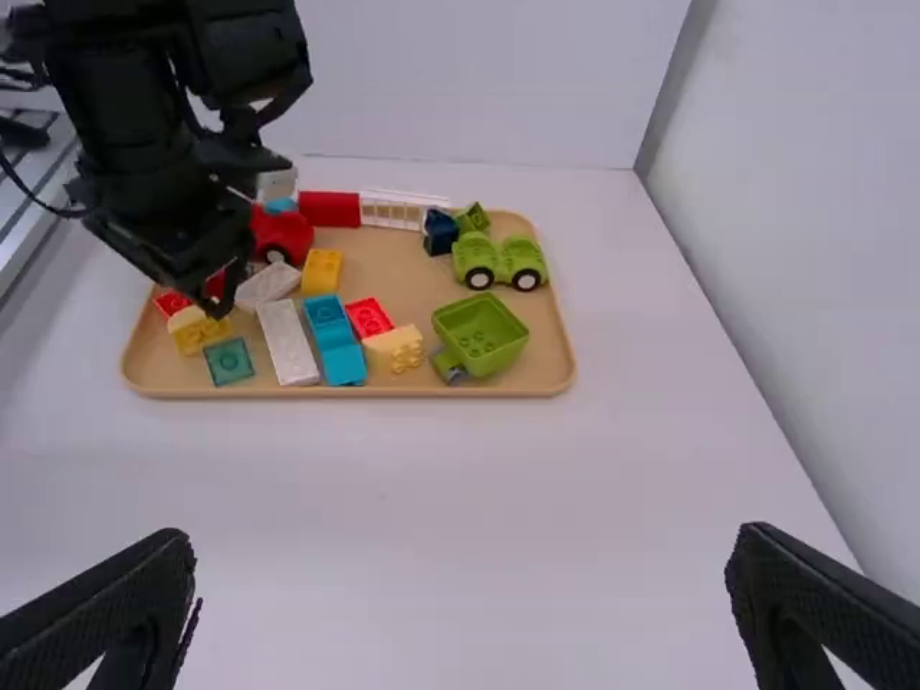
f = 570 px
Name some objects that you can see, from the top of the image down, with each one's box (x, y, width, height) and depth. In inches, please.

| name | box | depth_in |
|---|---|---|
| white toy block | [359, 190, 92, 41] | 24.3 |
| red toy block | [299, 191, 63, 38] | 23.7 |
| green toy block | [454, 203, 36, 33] | 24.3 |
| blue toy block | [423, 208, 37, 48] | 22.8 |
| wooden tray | [122, 211, 453, 187] | 22.9 |
| green toy car | [453, 231, 96, 61] | 22.3 |
| yellow toy block | [300, 249, 44, 47] | 21.2 |
| green toy car | [431, 293, 98, 92] | 19.4 |
| blue toy block | [303, 295, 65, 90] | 17.9 |
| red toy block | [345, 298, 49, 41] | 19.8 |
| white toy block | [257, 299, 64, 88] | 18.3 |
| yellow toy block | [362, 325, 62, 50] | 18.2 |
| green toy block | [203, 338, 51, 49] | 18.2 |

